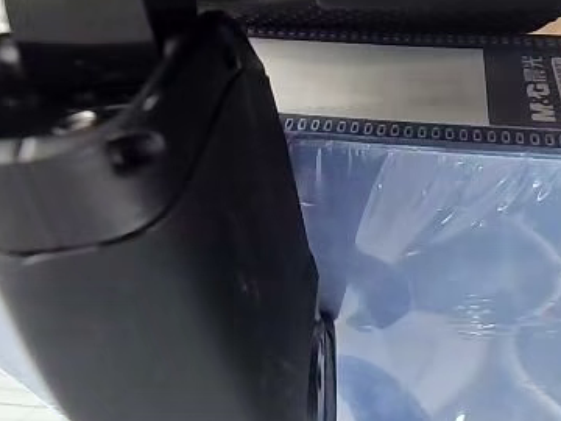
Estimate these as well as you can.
The estimated depth of the point at <555, 351> from the camera is 11.5 centimetres.
Of the two, the point at <524, 329> and the point at <19, 304>, the farther is the point at <524, 329>.
The segment joining the point at <524, 329> and the point at <147, 209> has a length of 9.8 centimetres.
Looking at the point at <543, 159> and the point at <147, 209>, the camera sits closer to the point at <147, 209>.
